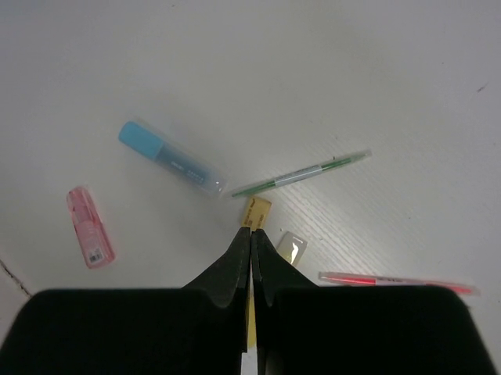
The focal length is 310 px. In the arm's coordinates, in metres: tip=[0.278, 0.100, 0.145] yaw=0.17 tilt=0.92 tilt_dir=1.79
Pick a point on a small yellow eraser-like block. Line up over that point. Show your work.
Small yellow eraser-like block: pixel (258, 206)
Where the gripper would land: (262, 223)
Offset right in the image ≈ -0.003 m
Offset up in the image ≈ 0.016 m
Image right, in the arm's axes = (cos(yaw), sin(yaw)) = (cos(0.17), sin(0.17)) = (0.986, 0.169)
Image up, in the arm's axes = (-sin(yaw), cos(yaw)) = (-0.169, 0.986)
Move = offset right * image right + offset up * image up = -0.003 * (0.986, 0.169) + 0.016 * (-0.169, 0.986) = (-0.006, 0.015) m
New position = tip + move = (0.278, 0.100) + (-0.006, 0.015) = (0.272, 0.115) m
Length of the move = sqrt((-0.006)^2 + 0.015^2) = 0.016 m
Lined up before the move (within 0.02 m)? 0.016 < 0.02, so yes
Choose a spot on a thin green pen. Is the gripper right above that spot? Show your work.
Thin green pen: pixel (317, 169)
Where the gripper would land: (262, 223)
Offset right in the image ≈ 0.055 m
Offset up in the image ≈ 0.053 m
Image right, in the arm's axes = (cos(yaw), sin(yaw)) = (cos(0.17), sin(0.17)) = (0.986, 0.169)
Image up, in the arm's axes = (-sin(yaw), cos(yaw)) = (-0.169, 0.986)
Move = offset right * image right + offset up * image up = 0.055 * (0.986, 0.169) + 0.053 * (-0.169, 0.986) = (0.045, 0.062) m
New position = tip + move = (0.278, 0.100) + (0.045, 0.062) = (0.323, 0.162) m
Length of the move = sqrt(0.045^2 + 0.062^2) = 0.077 m
Lined up (within 0.02 m)? 0.077 >= 0.02, so no
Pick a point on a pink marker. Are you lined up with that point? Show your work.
Pink marker: pixel (337, 277)
Where the gripper would land: (262, 223)
Offset right in the image ≈ 0.073 m
Offset up in the image ≈ -0.054 m
Image right, in the arm's axes = (cos(yaw), sin(yaw)) = (cos(0.17), sin(0.17)) = (0.986, 0.169)
Image up, in the arm's axes = (-sin(yaw), cos(yaw)) = (-0.169, 0.986)
Move = offset right * image right + offset up * image up = 0.073 * (0.986, 0.169) + (-0.054) * (-0.169, 0.986) = (0.081, -0.041) m
New position = tip + move = (0.278, 0.100) + (0.081, -0.041) = (0.359, 0.059) m
Length of the move = sqrt(0.081^2 + (-0.041)^2) = 0.091 m
Lined up (within 0.02 m)? 0.091 >= 0.02, so no
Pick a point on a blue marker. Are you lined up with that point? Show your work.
Blue marker: pixel (135, 136)
Where the gripper would land: (262, 223)
Offset right in the image ≈ -0.126 m
Offset up in the image ≈ 0.087 m
Image right, in the arm's axes = (cos(yaw), sin(yaw)) = (cos(0.17), sin(0.17)) = (0.986, 0.169)
Image up, in the arm's axes = (-sin(yaw), cos(yaw)) = (-0.169, 0.986)
Move = offset right * image right + offset up * image up = -0.126 * (0.986, 0.169) + 0.087 * (-0.169, 0.986) = (-0.139, 0.064) m
New position = tip + move = (0.278, 0.100) + (-0.139, 0.064) = (0.139, 0.164) m
Length of the move = sqrt((-0.139)^2 + 0.064^2) = 0.153 m
Lined up (within 0.02 m)? 0.153 >= 0.02, so no
